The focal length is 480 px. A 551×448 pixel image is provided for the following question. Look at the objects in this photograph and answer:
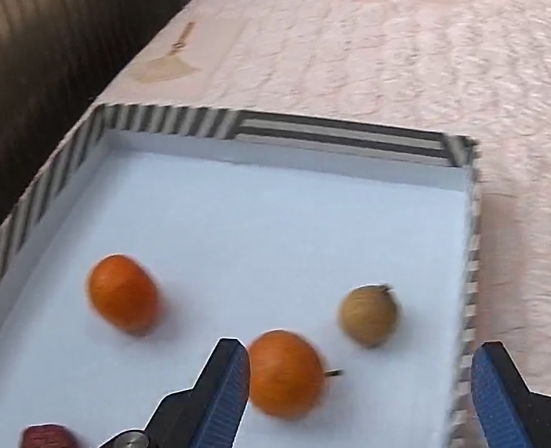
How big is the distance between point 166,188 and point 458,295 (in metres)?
0.168

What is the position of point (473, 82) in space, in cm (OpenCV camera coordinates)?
(13.7, -10.2, 31.2)

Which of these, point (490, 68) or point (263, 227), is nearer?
point (263, 227)

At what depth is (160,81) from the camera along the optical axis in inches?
14.13

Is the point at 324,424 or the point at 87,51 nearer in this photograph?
the point at 324,424

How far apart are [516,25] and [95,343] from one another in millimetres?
413

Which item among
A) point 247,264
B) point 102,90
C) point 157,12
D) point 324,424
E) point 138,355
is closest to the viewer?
point 324,424

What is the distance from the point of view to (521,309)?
0.634ft

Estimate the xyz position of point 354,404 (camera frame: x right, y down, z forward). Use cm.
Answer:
(2.9, 7.0, 17.7)

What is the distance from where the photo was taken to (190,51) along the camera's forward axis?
0.386 meters

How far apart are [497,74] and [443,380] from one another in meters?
0.244

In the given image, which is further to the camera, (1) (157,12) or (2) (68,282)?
(1) (157,12)

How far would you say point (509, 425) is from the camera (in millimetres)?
78

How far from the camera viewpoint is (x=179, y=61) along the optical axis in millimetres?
378

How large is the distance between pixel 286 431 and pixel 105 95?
29.6 cm

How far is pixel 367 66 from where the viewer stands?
0.337m

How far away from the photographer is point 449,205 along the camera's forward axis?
0.236 meters

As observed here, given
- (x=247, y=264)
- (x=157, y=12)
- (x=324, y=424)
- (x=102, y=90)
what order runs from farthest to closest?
1. (x=157, y=12)
2. (x=102, y=90)
3. (x=247, y=264)
4. (x=324, y=424)

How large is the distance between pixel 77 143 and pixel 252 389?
0.184 m

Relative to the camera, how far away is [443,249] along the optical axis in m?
0.219

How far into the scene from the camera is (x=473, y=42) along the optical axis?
1.157ft

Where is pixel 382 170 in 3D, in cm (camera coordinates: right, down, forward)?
(5.6, -2.8, 25.0)

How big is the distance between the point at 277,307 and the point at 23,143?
38.2cm
